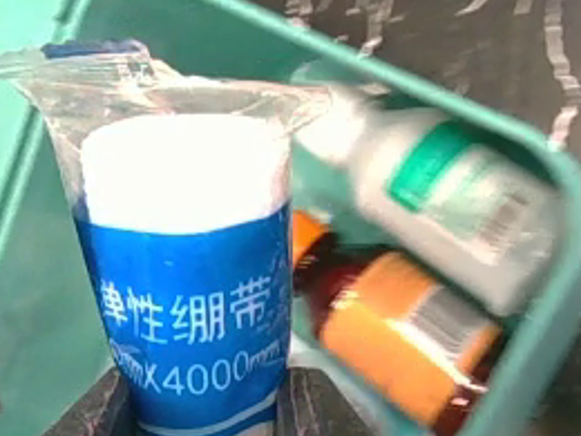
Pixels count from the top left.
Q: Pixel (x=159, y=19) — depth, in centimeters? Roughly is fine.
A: 27 centimeters
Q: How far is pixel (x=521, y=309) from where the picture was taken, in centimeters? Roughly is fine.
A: 29 centimeters
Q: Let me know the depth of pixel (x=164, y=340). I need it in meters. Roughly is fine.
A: 0.12 meters
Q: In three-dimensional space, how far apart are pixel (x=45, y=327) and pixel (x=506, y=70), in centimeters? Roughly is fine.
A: 19 centimeters
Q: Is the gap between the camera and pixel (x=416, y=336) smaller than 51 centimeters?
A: yes
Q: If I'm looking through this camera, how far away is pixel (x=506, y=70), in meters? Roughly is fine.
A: 0.32 meters
